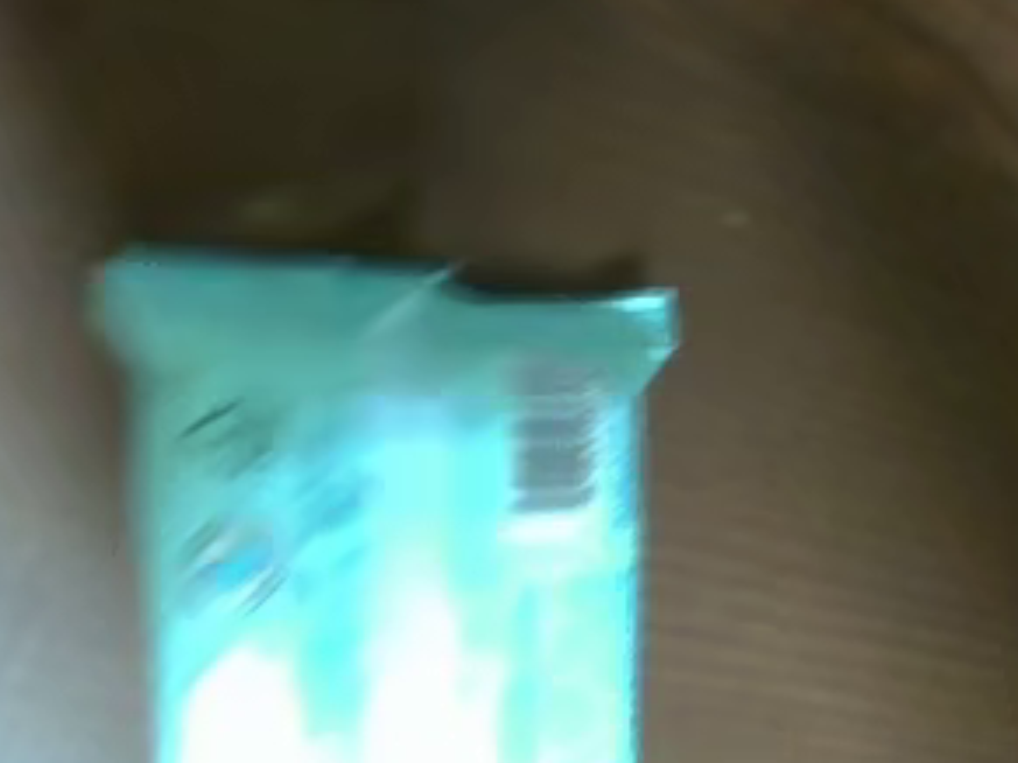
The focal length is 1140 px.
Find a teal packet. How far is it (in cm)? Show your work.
Position in the image: (379, 572)
Edges: (153, 671), (639, 656)
Size in the image = sqrt((639 - 153)^2 + (671 - 656)^2) = 486 px
Actual size ≈ 8.2 cm
Depth = focal length * actual size / size in the image = 1140 * 8.2 / 486 = 19.2 cm
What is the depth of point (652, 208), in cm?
19.6
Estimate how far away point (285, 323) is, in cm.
17.0
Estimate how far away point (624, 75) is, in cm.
19.1
